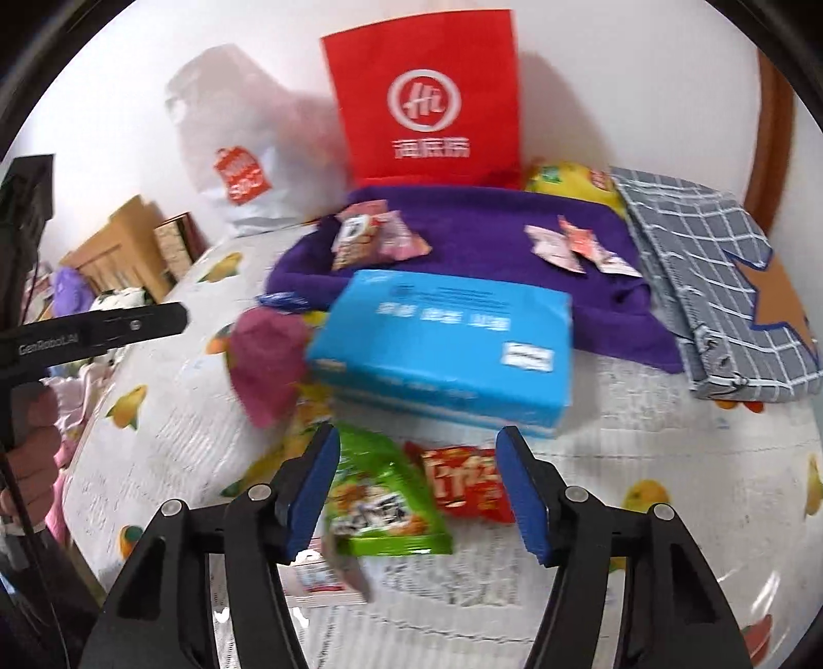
### In the camera's frame, with x right, y down, z forward, what is the (x, y, z) position of the green snack packet in millimetres?
(-17, 76, 136)

### What are the camera-frame x, y, z coordinates of the blue tissue pack, in millimetres? The axes are x right, y down, z forward.
(31, 1, 169)

